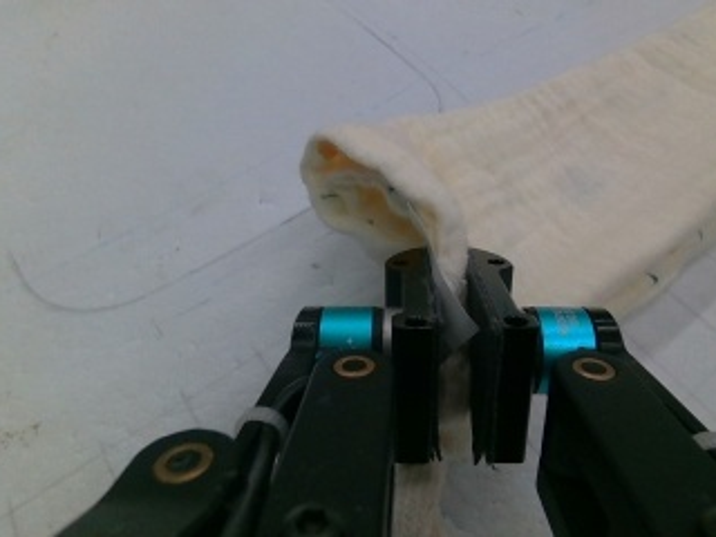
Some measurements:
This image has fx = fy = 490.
(1) Say whether the cloth at [594, 168] is located less than 9 in from the camera that shot this.
Solution: Yes
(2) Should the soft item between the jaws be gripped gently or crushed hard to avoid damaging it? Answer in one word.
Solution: Gently
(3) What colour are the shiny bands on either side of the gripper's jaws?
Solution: Bright blue or turquoise
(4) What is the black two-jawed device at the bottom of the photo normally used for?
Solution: It is used for gripping and holding objects.
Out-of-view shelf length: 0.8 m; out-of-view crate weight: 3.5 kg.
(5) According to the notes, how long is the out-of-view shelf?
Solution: The out-of-view shelf is 0.8 m long.
